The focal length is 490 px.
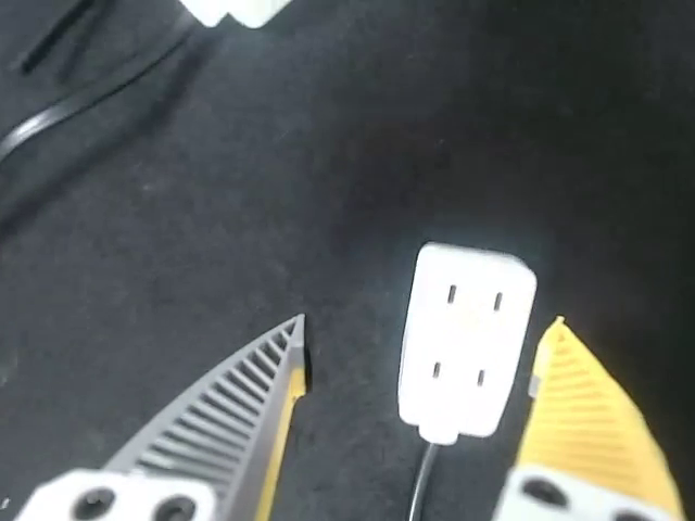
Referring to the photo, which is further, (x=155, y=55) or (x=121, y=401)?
(x=121, y=401)

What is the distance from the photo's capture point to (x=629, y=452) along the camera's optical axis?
0.265 ft

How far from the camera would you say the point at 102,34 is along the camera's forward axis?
147 millimetres

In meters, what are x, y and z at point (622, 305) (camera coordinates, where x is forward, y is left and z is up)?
(0.143, -0.083, -0.015)

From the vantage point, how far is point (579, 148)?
5.41 inches

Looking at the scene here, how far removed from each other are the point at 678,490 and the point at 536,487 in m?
0.114

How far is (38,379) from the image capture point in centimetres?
16.9

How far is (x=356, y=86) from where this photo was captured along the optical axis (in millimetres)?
141

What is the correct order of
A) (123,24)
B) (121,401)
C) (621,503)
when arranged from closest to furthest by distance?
(621,503) → (123,24) → (121,401)

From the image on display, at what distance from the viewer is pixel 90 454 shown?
17.1 cm

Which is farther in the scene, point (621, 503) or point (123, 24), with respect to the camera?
point (123, 24)

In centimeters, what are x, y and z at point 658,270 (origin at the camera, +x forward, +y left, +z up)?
(14.0, -9.1, -0.4)

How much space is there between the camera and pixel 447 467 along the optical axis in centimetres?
15.8

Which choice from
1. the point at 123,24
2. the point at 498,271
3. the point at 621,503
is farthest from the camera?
the point at 123,24

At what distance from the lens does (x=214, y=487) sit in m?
0.077

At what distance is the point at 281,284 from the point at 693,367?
124 mm

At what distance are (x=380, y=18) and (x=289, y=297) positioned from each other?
8.5cm

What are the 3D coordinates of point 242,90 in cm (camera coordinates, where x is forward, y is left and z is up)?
(14.5, 2.7, 4.8)

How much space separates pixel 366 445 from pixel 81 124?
0.134 m

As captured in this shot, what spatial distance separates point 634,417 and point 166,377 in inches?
5.22

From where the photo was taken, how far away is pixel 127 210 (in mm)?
155

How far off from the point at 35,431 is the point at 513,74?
7.59 inches

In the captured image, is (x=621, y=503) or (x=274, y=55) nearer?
(x=621, y=503)
